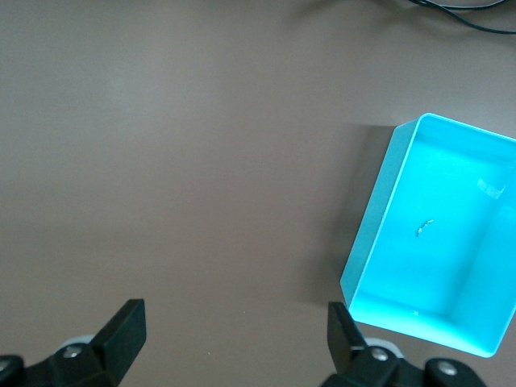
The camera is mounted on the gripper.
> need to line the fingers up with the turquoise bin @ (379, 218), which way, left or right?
Right.
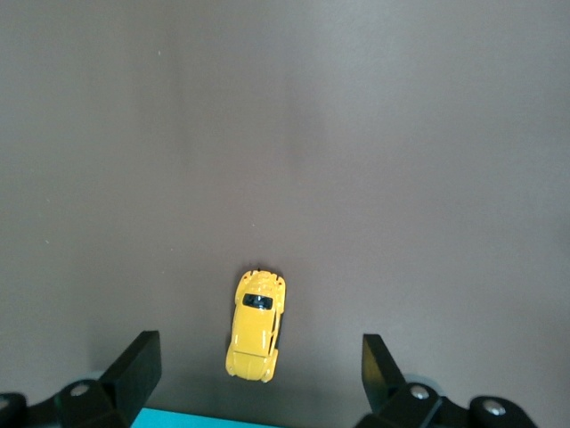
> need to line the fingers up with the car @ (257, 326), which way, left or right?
Left.
